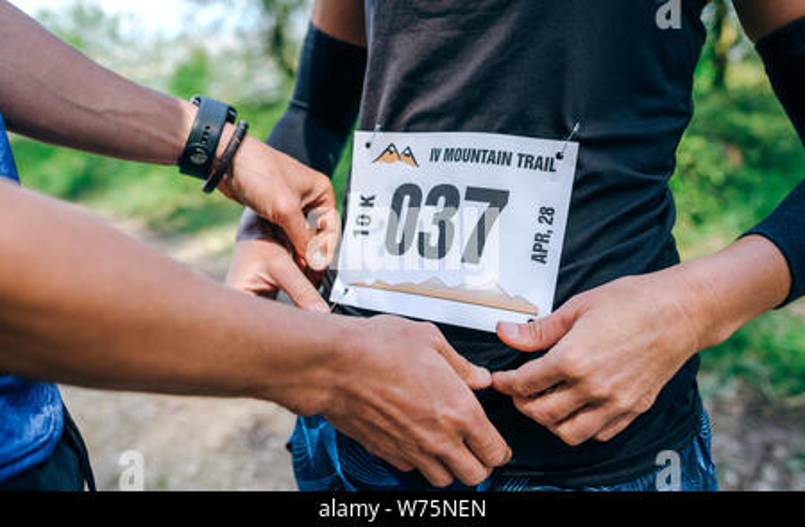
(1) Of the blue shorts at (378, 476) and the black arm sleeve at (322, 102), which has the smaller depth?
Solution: the blue shorts
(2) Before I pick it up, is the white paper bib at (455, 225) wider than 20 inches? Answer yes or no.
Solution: no
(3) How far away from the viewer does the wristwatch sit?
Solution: 27.2 inches
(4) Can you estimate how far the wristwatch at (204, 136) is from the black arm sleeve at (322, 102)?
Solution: 5.5 inches
